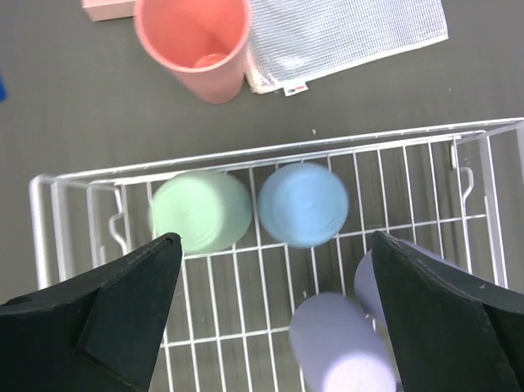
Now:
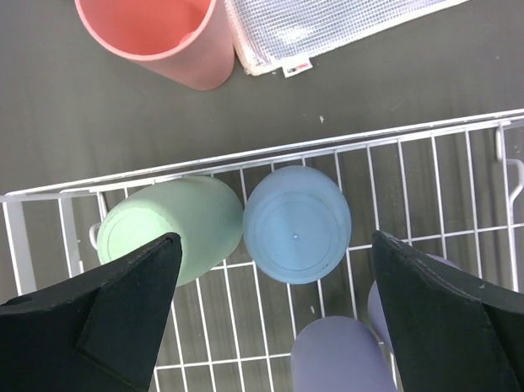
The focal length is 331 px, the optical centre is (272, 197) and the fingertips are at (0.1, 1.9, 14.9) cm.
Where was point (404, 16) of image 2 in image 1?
[380, 54]
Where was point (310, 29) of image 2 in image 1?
[306, 59]
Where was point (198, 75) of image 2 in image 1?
[215, 91]
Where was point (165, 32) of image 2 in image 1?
[197, 55]
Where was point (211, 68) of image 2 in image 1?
[226, 87]
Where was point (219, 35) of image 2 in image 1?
[240, 60]
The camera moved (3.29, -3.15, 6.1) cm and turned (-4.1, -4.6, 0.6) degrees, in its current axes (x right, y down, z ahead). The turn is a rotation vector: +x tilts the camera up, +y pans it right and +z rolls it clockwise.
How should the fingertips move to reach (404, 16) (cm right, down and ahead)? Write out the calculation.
In image 1: (380, 54)
Lens distortion: small
Without the rotation = (380, 54) rotated by (4.1, 4.6, -0.6) degrees = (413, 19)
Shift in x = 413 − 404 = 9 px, too small to triangulate
Depth by eye ≈ 29.2 cm
Right of the camera ≈ 11.8 cm
Down from the camera ≈ -16.2 cm
From the fingertips = (right, down, depth) − fingertips = (11.8, -16.2, 29.2) − (0.1, 1.9, 14.9) = (11.7, -18.1, 14.3) cm
Is that point where the fingertips would close? no
